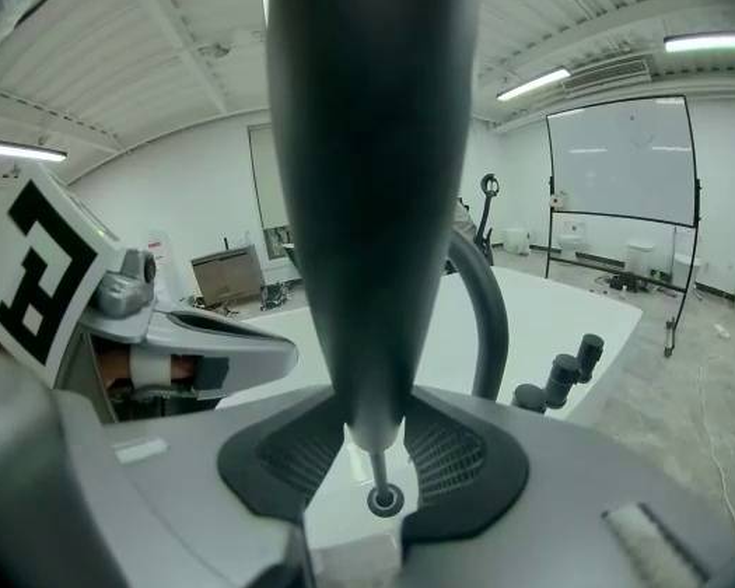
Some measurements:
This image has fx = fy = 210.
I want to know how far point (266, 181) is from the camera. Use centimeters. 266 cm
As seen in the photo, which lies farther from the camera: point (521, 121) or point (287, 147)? point (521, 121)
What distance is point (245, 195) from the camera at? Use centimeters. 258 cm
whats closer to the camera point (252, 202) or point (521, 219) point (252, 202)
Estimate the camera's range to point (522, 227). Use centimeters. 336 cm
